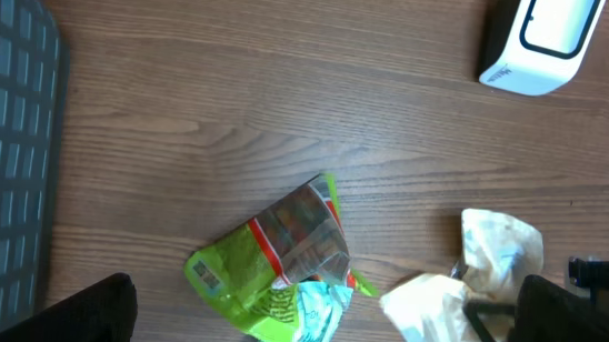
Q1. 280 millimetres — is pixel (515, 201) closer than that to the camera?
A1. No

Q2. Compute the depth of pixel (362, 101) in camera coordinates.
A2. 409 millimetres

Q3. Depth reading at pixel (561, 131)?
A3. 430 millimetres

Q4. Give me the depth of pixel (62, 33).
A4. 385 millimetres

